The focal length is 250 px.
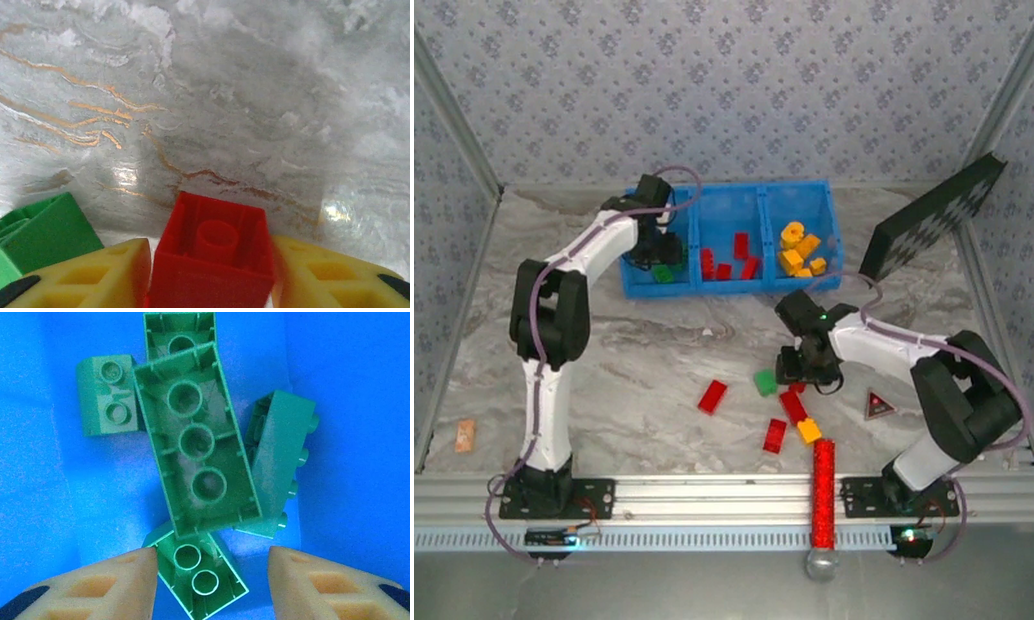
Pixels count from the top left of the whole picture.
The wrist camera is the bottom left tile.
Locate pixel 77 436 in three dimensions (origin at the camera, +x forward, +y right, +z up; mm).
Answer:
(128, -67, 15)

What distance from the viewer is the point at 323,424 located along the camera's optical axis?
4.51 inches

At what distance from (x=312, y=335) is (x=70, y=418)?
123 mm

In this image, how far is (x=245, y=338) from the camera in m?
0.129

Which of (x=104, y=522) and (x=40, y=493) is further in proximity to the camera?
(x=104, y=522)

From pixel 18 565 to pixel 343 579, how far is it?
109 mm

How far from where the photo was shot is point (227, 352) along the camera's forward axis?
0.424 feet

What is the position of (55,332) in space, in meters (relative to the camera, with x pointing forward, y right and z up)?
(0.120, -0.074, 0.065)

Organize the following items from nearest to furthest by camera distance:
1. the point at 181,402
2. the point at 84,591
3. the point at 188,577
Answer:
the point at 84,591
the point at 181,402
the point at 188,577

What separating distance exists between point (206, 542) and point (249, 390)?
81 mm

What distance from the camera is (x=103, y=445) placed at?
0.427ft

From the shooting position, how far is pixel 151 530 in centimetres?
13.7

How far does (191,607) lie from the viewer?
4.90 inches

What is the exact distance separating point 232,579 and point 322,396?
0.098 meters

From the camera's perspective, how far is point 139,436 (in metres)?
0.131

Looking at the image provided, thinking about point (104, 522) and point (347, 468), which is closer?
point (347, 468)

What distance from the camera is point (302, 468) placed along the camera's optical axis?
0.442ft

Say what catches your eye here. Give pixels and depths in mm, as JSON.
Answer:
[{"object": "small upturned green brick", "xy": [198, 575], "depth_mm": 129}]
